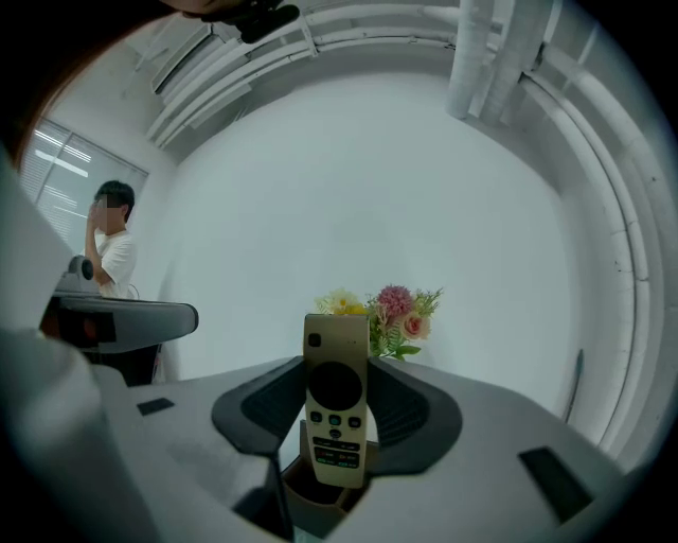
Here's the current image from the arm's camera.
Give the pixel coordinates of the gold remote control.
(338,398)
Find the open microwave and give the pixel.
This photo doesn't show any open microwave.
Compute the norm of the vector from point (370,292) to point (259,150).
around 96 cm
